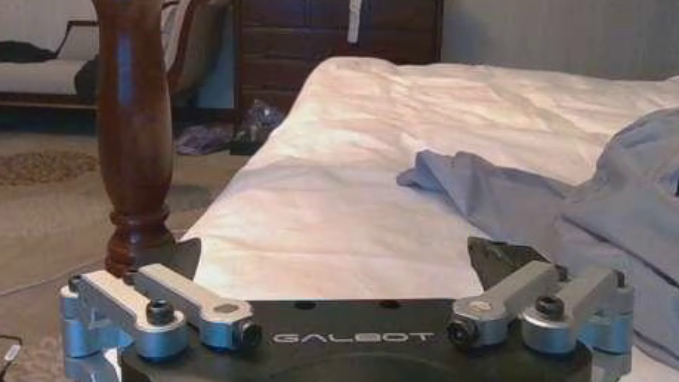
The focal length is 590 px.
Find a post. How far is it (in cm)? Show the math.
Location: (127, 19)
Edges: (96, 16), (160, 12)
Span in pixels = sqrt((160 - 96)**2 + (16 - 12)**2) = 64 px
Real span ~ 7.7 cm
Depth = focal length * real span / span in pixels = 590 * 7.7 / 64 = 71.0 cm
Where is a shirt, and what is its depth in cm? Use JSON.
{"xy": [657, 213], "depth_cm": 39.7}
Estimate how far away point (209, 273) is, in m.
0.404
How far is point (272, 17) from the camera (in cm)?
324.6
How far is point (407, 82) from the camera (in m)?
1.467
